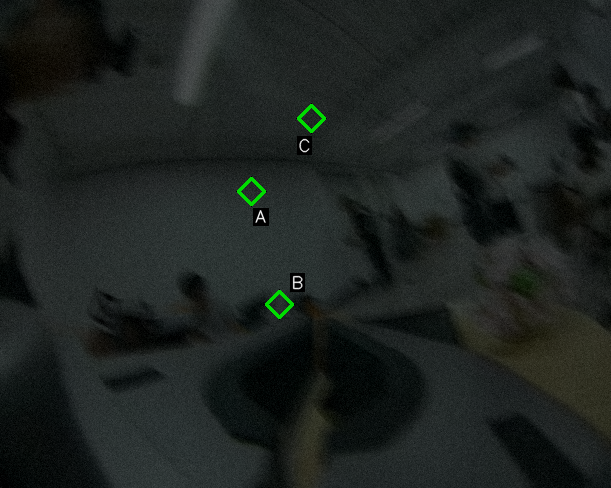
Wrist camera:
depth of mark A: 2.5 metres.
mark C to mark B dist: 2.7 metres.
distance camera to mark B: 2.1 metres.
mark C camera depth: 2.4 metres.
